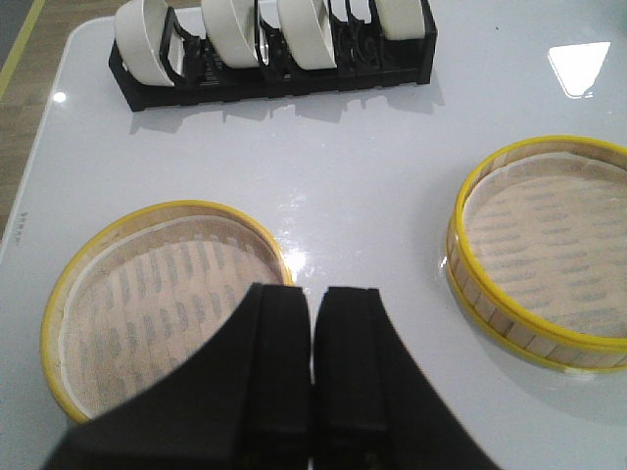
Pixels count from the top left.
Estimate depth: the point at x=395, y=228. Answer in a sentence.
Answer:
From where the picture was taken, the point at x=395, y=228 is about 52.2 centimeters away.
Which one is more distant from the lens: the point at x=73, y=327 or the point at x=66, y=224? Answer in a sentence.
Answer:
Of the point at x=73, y=327 and the point at x=66, y=224, the more distant from the viewpoint is the point at x=66, y=224.
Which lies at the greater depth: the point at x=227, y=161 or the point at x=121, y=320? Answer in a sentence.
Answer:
Given the point at x=227, y=161 and the point at x=121, y=320, the farther one from the lens is the point at x=227, y=161.
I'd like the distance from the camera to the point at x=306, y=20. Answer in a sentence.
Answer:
The camera's distance to the point at x=306, y=20 comes out to 56.9 centimeters.
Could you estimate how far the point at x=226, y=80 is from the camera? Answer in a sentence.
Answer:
The camera's distance to the point at x=226, y=80 comes out to 63.6 centimeters.
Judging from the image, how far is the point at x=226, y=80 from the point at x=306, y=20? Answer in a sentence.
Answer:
The Euclidean distance from the point at x=226, y=80 to the point at x=306, y=20 measures 13.6 centimeters.
